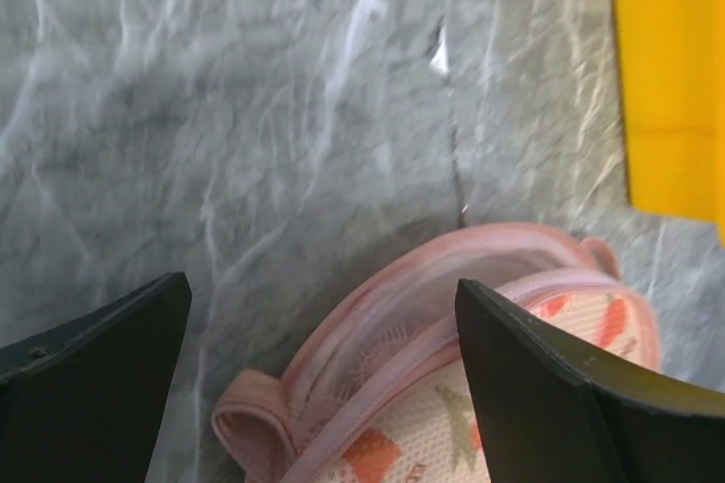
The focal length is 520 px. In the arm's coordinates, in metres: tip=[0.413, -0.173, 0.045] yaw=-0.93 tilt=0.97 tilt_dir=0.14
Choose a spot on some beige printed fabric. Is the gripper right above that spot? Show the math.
Beige printed fabric: pixel (412, 482)
Where the gripper would land: (272, 273)
Error right in the image ≈ 0.024 m
Error up in the image ≈ -0.060 m
Image right, in the arm's axes = (cos(yaw), sin(yaw)) = (cos(-0.93), sin(-0.93)) = (0.598, -0.802)
Image up, in the arm's axes = (-sin(yaw), cos(yaw)) = (0.802, 0.598)
Move = error right × image right + error up × image up = 0.024 × (0.598, -0.802) + (-0.060) × (0.802, 0.598) = (-0.034, -0.055) m
Target = tip + move = (0.413, -0.173) + (-0.034, -0.055) = (0.379, -0.228) m
Length of the move = √((-0.034)² + (-0.055)²) = 0.065 m
Lined up (within 0.02 m)? 0.065 ≥ 0.02, so no
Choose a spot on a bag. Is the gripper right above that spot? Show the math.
Bag: pixel (356, 447)
Where the gripper would land: (272, 273)
Error right in the image ≈ 0.002 m
Error up in the image ≈ -0.043 m
Image right, in the arm's axes = (cos(yaw), sin(yaw)) = (cos(-0.93), sin(-0.93)) = (0.598, -0.802)
Image up, in the arm's axes = (-sin(yaw), cos(yaw)) = (0.802, 0.598)
Move = error right × image right + error up × image up = 0.002 × (0.598, -0.802) + (-0.043) × (0.802, 0.598) = (-0.033, -0.027) m
Target = tip + move = (0.413, -0.173) + (-0.033, -0.027) = (0.380, -0.200) m
Length of the move = √((-0.033)² + (-0.027)²) = 0.043 m
Lined up (within 0.02 m)? 0.043 ≥ 0.02, so no
